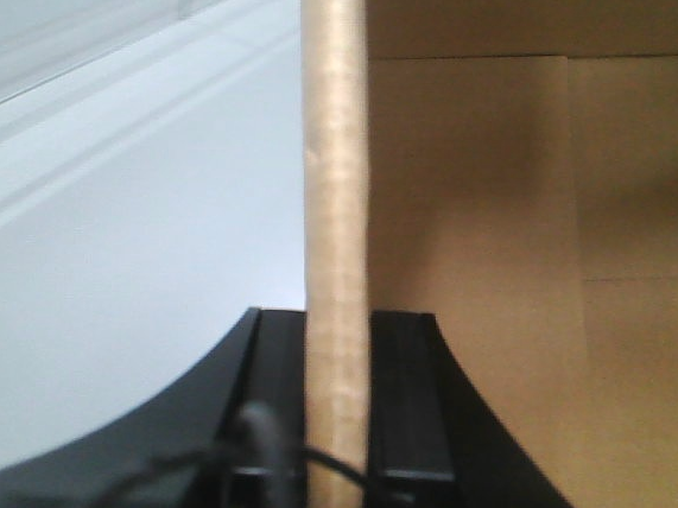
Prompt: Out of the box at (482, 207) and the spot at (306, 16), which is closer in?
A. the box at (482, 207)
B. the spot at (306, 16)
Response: B.

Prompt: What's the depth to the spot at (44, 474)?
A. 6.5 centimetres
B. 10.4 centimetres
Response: A.

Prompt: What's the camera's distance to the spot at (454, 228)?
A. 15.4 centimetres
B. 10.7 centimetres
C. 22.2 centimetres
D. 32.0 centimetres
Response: D.

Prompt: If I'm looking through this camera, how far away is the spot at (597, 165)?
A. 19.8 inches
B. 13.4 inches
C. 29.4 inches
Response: B.

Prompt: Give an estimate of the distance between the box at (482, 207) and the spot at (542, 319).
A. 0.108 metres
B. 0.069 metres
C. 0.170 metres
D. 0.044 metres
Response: B.

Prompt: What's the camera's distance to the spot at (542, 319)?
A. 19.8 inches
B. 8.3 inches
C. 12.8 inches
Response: C.

